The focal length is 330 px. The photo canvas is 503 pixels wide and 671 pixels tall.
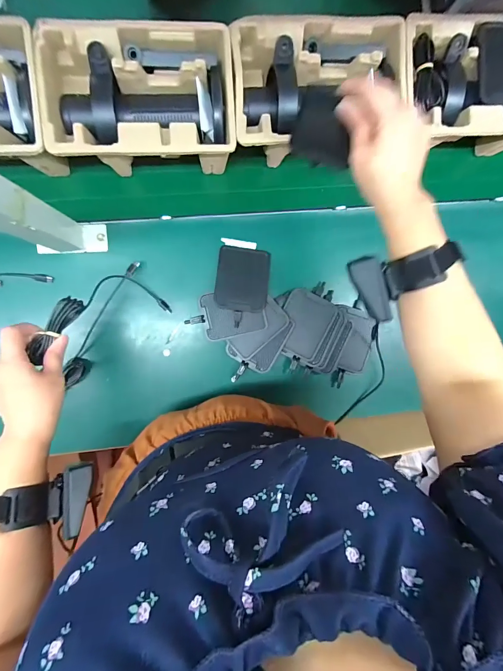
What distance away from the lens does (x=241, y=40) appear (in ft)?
1.35

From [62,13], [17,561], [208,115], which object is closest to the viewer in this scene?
[17,561]

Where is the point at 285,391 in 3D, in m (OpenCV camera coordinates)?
(0.061, 0.102, 0.593)

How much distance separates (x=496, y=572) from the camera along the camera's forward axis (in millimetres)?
161

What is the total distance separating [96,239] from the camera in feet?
1.60

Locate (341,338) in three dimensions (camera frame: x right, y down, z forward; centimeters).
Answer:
(14.4, 0.4, 52.6)

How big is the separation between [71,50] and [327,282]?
17.45 inches

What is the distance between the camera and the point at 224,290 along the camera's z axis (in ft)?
1.66

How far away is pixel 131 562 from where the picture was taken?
18.2cm

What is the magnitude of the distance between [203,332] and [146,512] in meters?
0.34

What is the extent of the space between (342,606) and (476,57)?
0.62m

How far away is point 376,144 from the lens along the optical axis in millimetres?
298

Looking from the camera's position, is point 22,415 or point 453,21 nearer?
point 22,415

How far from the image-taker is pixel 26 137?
0.40m

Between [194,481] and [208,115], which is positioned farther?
[208,115]

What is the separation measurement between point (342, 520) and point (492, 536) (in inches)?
3.06

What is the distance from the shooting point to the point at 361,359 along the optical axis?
0.54 m

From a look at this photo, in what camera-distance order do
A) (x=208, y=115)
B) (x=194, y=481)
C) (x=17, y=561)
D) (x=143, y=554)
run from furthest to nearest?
1. (x=208, y=115)
2. (x=17, y=561)
3. (x=194, y=481)
4. (x=143, y=554)

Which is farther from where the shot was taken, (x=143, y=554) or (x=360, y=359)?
(x=360, y=359)

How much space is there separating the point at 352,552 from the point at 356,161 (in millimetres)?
320

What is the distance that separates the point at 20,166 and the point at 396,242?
0.49 meters

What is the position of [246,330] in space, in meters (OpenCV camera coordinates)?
(-0.008, -0.008, 0.516)

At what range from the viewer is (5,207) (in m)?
0.31
